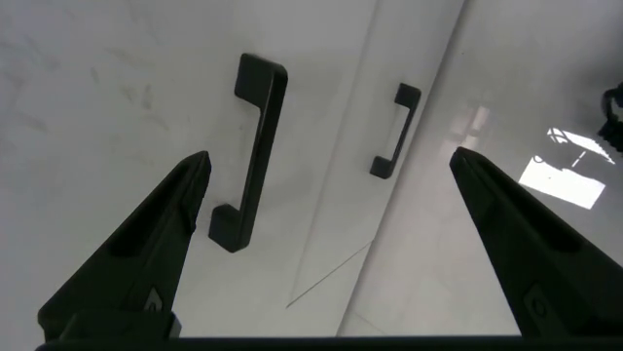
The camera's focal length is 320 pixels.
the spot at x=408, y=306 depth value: 55.9cm
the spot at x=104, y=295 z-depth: 6.7cm
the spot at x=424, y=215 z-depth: 50.9cm
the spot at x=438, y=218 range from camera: 49.7cm
